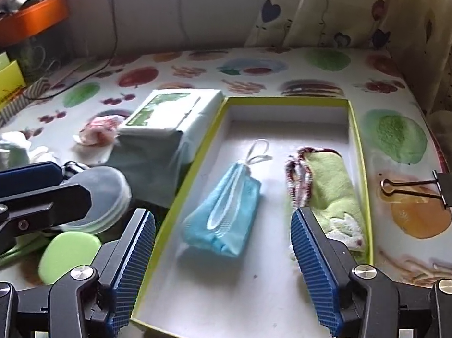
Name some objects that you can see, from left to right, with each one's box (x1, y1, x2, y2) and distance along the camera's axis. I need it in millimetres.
green round lid: [38, 232, 101, 285], 177 mm
round plastic container: [59, 166, 132, 234], 224 mm

